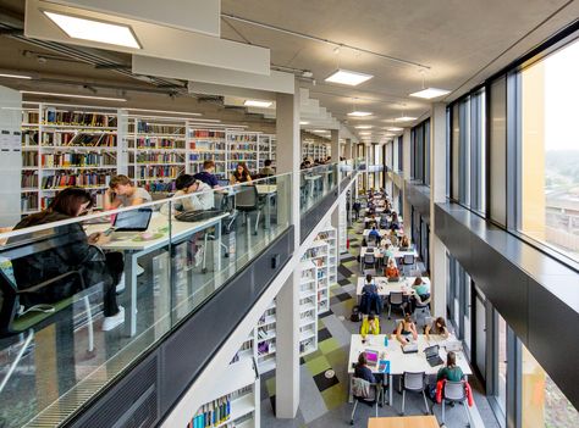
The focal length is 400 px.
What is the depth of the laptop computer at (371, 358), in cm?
696.7
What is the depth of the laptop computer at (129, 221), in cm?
227.1
